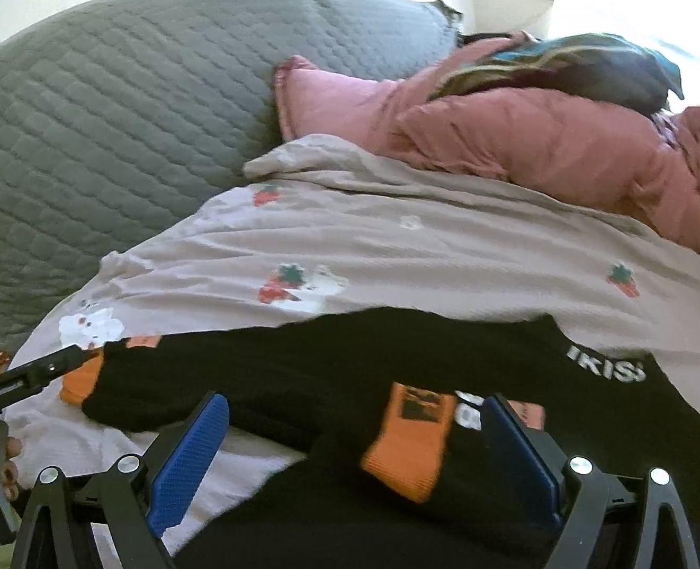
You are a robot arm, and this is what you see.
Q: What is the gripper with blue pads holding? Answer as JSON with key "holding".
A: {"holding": null}
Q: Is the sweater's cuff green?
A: No, it's orange
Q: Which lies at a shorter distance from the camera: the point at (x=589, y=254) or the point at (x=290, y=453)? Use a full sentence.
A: In this photo, of the point at (x=589, y=254) and the point at (x=290, y=453), the one closer to the camera is the point at (x=290, y=453).
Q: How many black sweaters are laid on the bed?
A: One black sweater
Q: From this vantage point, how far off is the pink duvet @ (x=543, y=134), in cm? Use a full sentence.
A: The pink duvet @ (x=543, y=134) sits 39.3 cm from the camera.
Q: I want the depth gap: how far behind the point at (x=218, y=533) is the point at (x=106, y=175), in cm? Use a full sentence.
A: In this image, the point at (x=106, y=175) is behind the point at (x=218, y=533) by roughly 29.7 cm.
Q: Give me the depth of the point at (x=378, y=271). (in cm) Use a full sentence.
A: The camera sees the point at (x=378, y=271) at a depth of 37.2 cm.
